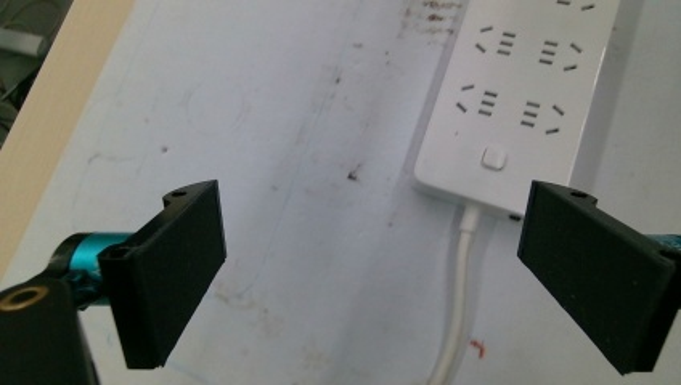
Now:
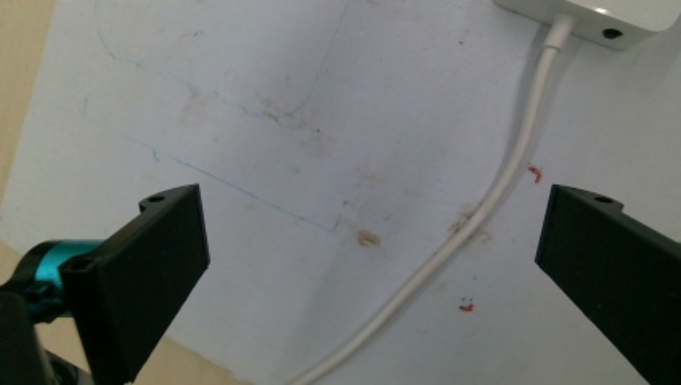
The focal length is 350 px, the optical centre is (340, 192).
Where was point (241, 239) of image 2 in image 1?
out of view
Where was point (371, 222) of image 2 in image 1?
out of view
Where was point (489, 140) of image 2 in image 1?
[427, 315]
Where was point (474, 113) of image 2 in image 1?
[410, 288]
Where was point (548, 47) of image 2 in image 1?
[463, 231]
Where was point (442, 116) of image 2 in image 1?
[381, 293]
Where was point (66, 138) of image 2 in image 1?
hidden
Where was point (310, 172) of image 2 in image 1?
[259, 353]
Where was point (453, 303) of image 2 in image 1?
out of view
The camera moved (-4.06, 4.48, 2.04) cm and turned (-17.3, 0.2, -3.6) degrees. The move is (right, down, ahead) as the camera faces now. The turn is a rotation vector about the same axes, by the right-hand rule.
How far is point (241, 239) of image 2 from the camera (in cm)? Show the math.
Same point in image 1: out of view, so can't triangulate
Depth ≈ 25.1 cm
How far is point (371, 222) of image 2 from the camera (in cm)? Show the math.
Same point in image 1: out of view, so can't triangulate
Depth ≈ 23.5 cm
